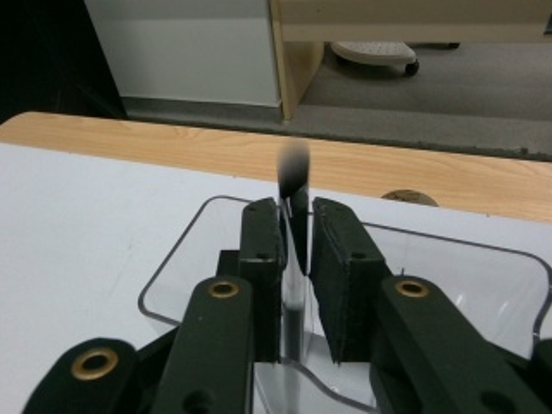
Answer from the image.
Seen from the camera, which is farther off, the surface at 370,66 or the surface at 295,118? Answer: the surface at 370,66
Tell me how far it is between the surface at 295,118 and the surface at 135,97. Answer: 0.75 m
nearer the camera? the surface at 354,95 or the surface at 244,40 Answer: the surface at 244,40
distance from camera to the surface at 297,114? Answer: 1.54 m
Checking: how far is the surface at 135,97 from my camera right now? Answer: 1.67 m
